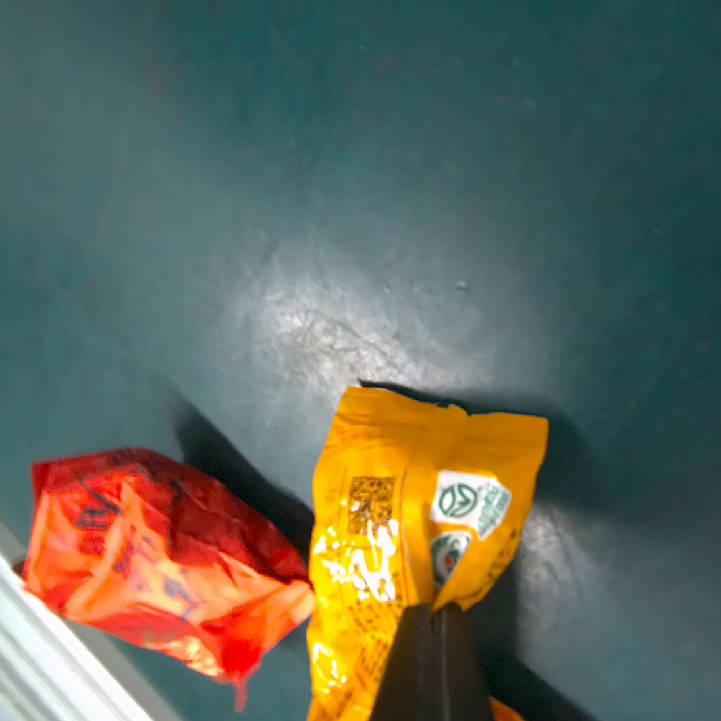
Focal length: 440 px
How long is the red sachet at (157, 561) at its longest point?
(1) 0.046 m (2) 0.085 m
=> 2
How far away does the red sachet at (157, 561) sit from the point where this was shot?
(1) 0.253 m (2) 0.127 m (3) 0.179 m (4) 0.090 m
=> 2
